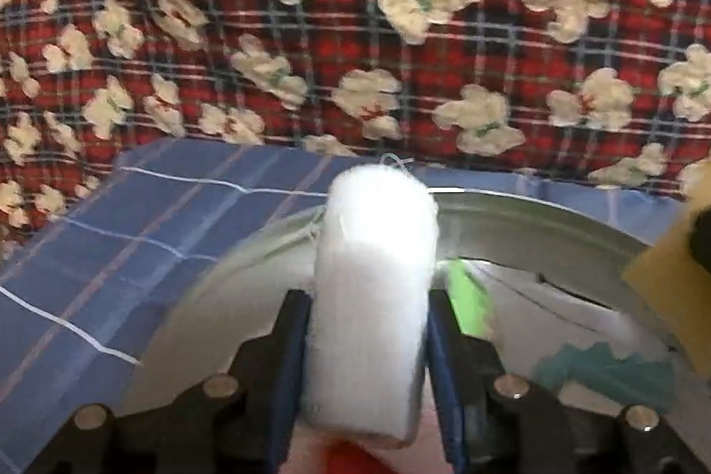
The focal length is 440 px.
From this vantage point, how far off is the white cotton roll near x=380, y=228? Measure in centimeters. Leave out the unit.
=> 11
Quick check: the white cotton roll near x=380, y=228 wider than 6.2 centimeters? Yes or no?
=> No
